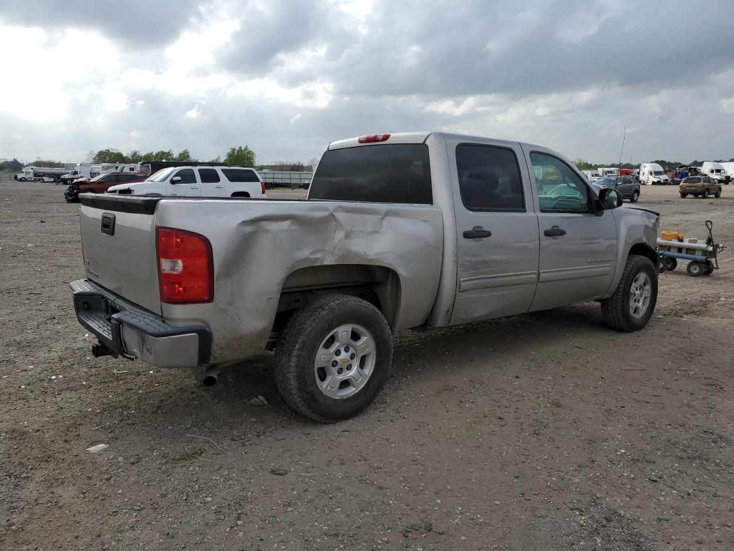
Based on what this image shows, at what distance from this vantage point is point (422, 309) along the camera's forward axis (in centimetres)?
430

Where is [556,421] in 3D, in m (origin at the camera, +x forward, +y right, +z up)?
(3.92, 1.28, -0.99)

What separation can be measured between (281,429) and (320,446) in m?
0.34

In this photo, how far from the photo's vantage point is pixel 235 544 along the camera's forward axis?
2.60 m

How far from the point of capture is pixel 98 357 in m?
5.00

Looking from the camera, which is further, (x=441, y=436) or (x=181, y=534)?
(x=441, y=436)

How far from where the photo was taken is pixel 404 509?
2895 millimetres

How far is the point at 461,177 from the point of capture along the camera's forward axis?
447 centimetres

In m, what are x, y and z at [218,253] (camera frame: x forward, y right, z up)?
(3.15, -0.81, 0.12)

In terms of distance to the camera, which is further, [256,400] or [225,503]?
[256,400]

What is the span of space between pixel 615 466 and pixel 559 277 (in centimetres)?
212

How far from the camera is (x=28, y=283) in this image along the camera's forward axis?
26.0ft

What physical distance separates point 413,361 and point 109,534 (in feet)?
9.52

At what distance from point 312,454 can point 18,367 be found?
9.32ft

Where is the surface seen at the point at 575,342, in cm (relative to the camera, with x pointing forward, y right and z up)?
(570, 205, -66)

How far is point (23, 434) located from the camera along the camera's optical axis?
3596 millimetres

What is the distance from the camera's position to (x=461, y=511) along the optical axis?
289 cm

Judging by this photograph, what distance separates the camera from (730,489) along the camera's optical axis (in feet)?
10.3

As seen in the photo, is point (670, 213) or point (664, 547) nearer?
point (664, 547)

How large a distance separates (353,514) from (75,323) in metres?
4.36

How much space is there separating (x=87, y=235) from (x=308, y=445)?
219 centimetres

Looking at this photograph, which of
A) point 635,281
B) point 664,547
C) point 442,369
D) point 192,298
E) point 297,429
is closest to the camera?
point 664,547

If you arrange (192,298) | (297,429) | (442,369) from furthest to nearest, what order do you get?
(442,369), (297,429), (192,298)
